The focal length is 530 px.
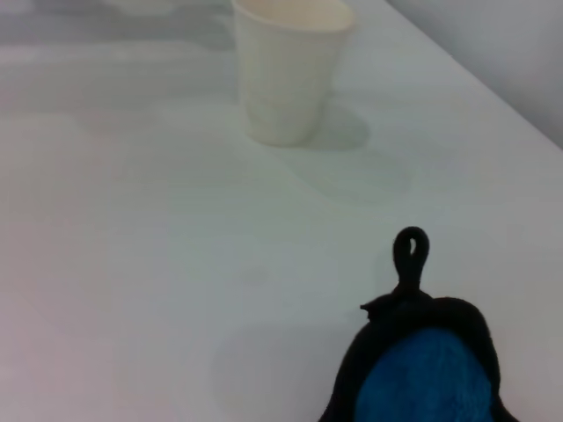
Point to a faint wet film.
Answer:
[353,181]

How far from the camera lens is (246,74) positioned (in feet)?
1.072

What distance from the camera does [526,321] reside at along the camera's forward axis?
26.9cm

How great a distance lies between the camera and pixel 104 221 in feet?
0.916

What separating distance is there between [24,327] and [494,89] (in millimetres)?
413

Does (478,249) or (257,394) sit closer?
(257,394)

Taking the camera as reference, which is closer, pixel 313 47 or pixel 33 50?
pixel 313 47

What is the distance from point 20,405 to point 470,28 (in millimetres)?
458

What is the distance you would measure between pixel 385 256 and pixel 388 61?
0.255 m

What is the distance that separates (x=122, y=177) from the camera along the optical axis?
1.013 feet

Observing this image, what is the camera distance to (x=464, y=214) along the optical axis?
328 mm

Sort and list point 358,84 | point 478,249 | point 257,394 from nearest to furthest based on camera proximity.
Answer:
point 257,394 → point 478,249 → point 358,84

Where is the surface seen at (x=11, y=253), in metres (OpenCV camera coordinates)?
(-0.130, 0.020, 0.255)

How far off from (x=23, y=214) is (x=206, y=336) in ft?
0.395

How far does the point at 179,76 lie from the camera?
16.08 inches

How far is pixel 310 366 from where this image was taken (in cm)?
23.1

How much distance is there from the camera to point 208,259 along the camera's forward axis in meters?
0.270

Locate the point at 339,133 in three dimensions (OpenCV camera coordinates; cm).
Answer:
(3.7, -5.6, 37.9)
